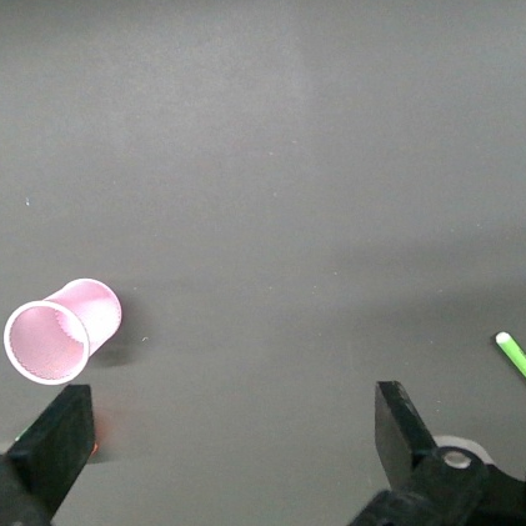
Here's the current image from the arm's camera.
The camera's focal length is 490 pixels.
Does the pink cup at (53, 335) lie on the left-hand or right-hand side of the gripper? Going by the photo, left.
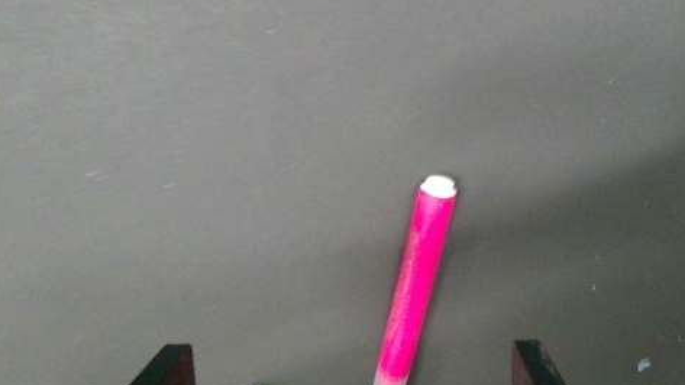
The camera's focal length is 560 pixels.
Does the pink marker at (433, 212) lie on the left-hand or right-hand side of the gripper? Going by the photo, right.
